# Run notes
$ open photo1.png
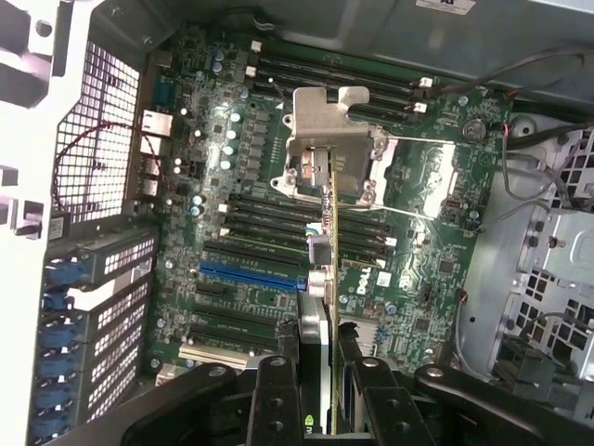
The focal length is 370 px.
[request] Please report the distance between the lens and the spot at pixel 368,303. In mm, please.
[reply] 341 mm.
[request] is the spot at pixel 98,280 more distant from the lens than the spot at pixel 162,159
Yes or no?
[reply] No.
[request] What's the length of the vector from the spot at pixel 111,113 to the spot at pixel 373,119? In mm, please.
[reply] 206 mm.
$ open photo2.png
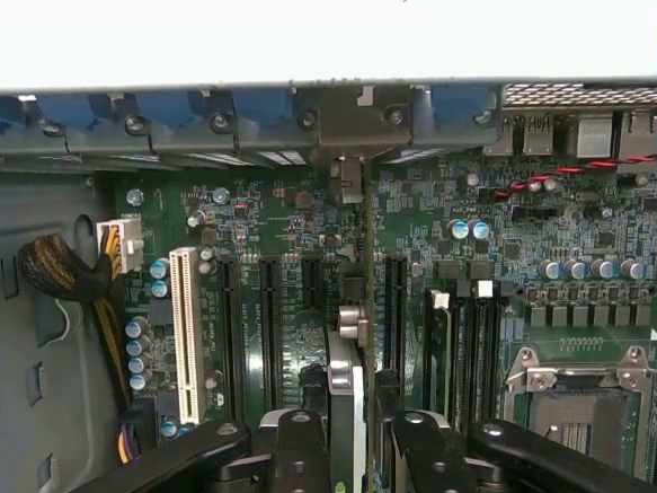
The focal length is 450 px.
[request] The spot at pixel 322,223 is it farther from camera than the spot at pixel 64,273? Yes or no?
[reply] Yes.
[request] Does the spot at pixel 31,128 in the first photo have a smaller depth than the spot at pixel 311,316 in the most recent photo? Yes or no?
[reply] Yes.
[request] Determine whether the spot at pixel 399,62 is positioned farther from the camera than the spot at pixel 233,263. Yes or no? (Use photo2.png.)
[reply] No.
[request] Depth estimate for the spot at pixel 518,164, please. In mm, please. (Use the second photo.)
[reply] 212 mm.
